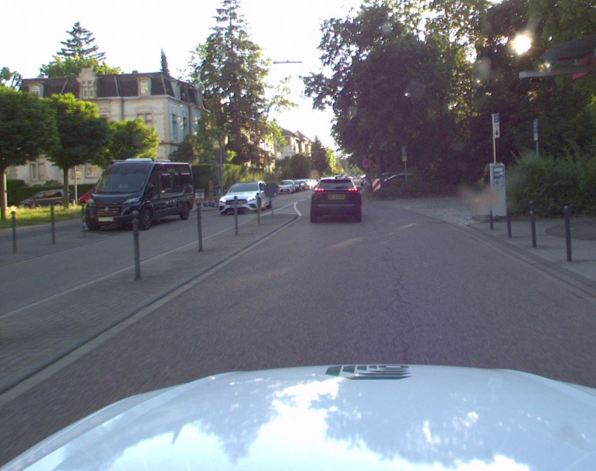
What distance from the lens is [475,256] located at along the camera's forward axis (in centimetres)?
916

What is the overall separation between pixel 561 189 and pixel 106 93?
4883cm

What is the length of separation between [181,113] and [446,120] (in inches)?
1350

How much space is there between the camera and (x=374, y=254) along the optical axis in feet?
32.4

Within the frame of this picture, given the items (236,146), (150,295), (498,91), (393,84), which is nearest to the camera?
(150,295)

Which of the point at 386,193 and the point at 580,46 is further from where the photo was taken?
the point at 386,193

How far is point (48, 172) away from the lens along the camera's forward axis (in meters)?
55.1

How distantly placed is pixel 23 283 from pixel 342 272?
17.4ft

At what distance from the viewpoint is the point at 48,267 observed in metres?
11.0

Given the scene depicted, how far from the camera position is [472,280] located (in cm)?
711

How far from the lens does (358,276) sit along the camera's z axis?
769 centimetres

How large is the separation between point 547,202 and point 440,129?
56.0 ft

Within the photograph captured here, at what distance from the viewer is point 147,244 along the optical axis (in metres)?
13.8

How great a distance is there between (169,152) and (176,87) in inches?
298

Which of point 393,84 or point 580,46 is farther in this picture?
point 393,84

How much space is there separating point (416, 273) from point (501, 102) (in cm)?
2131

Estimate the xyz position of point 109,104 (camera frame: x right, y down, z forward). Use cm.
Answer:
(-1871, -1338, 5306)

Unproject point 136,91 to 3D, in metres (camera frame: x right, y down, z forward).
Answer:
(-16.22, -14.79, 53.19)

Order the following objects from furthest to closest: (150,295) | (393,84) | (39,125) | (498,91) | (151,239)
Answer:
(393,84) → (498,91) → (39,125) → (151,239) → (150,295)

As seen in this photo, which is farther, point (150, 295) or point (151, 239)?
point (151, 239)

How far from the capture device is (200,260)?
9791 millimetres

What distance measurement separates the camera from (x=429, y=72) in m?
30.4

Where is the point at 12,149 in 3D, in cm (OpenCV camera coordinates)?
(-1156, -359, 2224)
